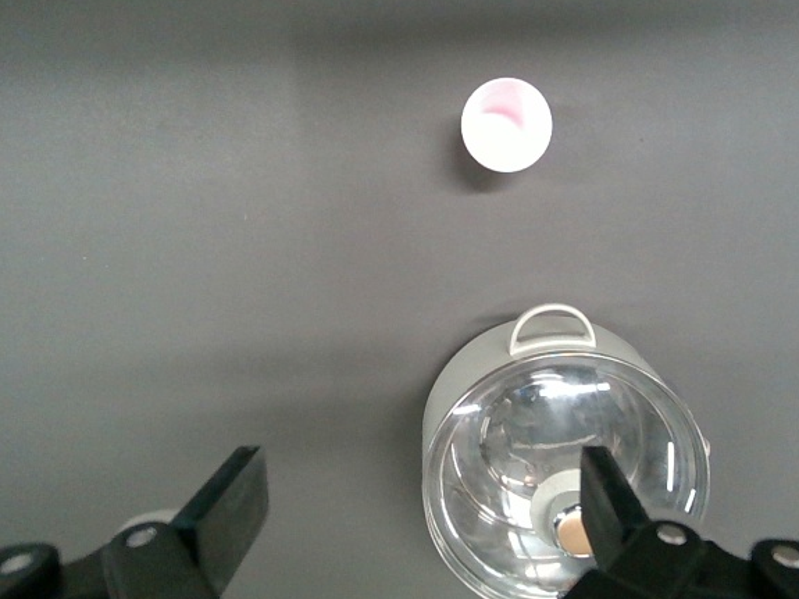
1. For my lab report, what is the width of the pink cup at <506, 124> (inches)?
about 3.1 inches
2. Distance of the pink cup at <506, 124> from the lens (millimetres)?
about 520 millimetres
